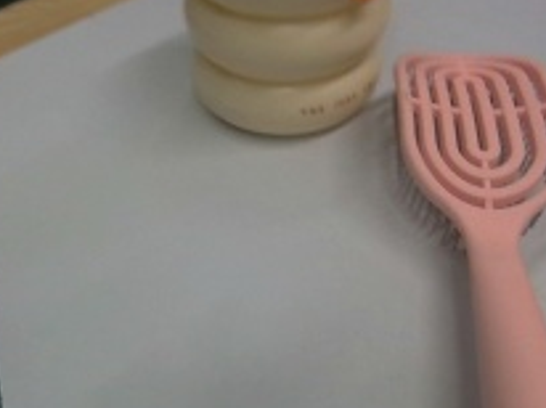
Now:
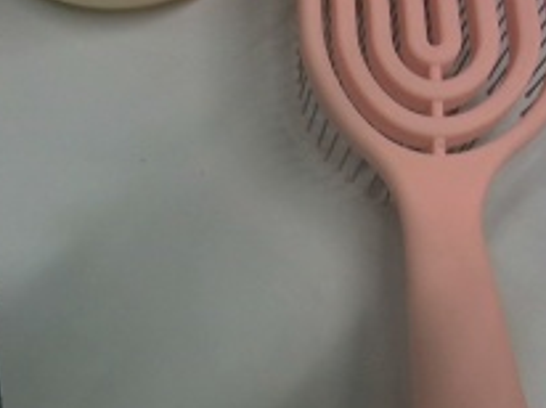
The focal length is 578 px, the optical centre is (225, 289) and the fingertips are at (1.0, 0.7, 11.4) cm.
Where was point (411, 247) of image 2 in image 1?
[472, 266]
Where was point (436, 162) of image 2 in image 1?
[487, 213]
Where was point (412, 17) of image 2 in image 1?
[468, 134]
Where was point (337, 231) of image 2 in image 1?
[421, 264]
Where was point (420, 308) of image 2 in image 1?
[478, 307]
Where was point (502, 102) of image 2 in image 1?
[528, 181]
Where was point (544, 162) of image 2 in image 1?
out of view
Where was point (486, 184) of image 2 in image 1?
[521, 226]
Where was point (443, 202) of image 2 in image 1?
[493, 236]
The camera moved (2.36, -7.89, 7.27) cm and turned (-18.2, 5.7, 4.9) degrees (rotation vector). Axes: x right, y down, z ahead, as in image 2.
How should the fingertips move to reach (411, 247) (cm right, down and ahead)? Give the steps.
Match in image 1: (472, 266)
Lens distortion: small
Without the rotation = (472, 266) rotated by (18.2, -5.7, -4.9) degrees = (410, 58)
Parallax in y = 58 − 247 = -189 px
Pixels from centre = 58 − 289 = -231 px
Depth = (focal length × move down − pixels from centre × move ahead) / parallax = (578 × (-7.89) − (-231) × 7.27) / (-189) = (-4560.42 − (-1679.37)) / (-189) = -2881.05 / (-189) = 15.2 cm
Right of the camera = (x − centre x) × depth / focal length = (411 − 225) × 15.2 / 578 = 4.9 cm
Down from the camera = (y − centre y) × depth / focal length = (247 − 289) × 15.2 / 578 = -1.1 cm
Offset = (right, down, depth) − fingertips = (4.9, -1.1, 15.2) − (1.0, 0.7, 11.4) = (3.9, -1.8, 3.8) cm
Would closing now pinch that exact spot? no
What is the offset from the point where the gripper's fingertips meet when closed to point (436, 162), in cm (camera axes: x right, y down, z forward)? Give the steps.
Match in image 1: (487, 213)
Lens distortion: small
Without the rotation = (487, 213) rotated by (18.2, -5.7, -4.9) degrees = (427, -4)
Parallax in y = -4 − 162 = -166 px
Pixels from centre = -4 − 289 = -293 px
Depth = (focal length × move down − pixels from centre × move ahead) / parallax = (578 × (-7.89) − (-293) × 7.27) / (-166) = (-4560.42 − (-2130.11)) / (-166) = -2430.31 / (-166) = 14.6 cm
Right of the camera = (x − centre x) × depth / focal length = (436 − 225) × 14.6 / 578 = 5.3 cm
Down from the camera = (y − centre y) × depth / focal length = (162 − 289) × 14.6 / 578 = -3.2 cm
Offset = (right, down, depth) − fingertips = (5.3, -3.2, 14.6) − (1.0, 0.7, 11.4) = (4.3, -3.9, 3.2) cm
Would closing now pinch that exact spot? no
